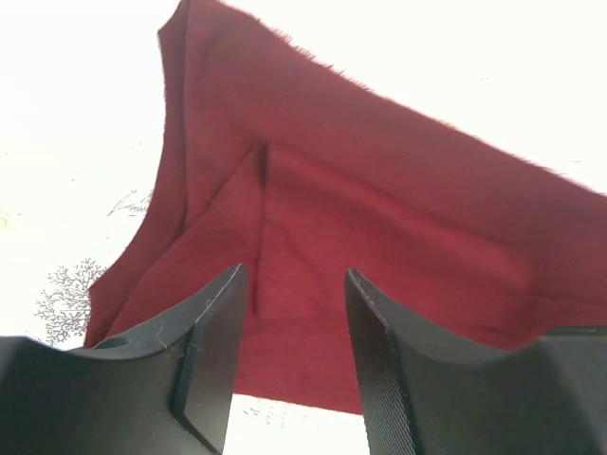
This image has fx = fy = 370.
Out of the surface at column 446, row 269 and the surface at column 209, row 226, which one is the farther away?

surface at column 446, row 269

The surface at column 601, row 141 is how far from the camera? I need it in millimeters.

282

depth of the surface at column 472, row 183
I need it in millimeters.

257

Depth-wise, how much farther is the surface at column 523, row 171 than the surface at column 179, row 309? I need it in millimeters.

172

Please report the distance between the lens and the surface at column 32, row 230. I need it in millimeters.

209

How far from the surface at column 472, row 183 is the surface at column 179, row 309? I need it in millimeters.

228

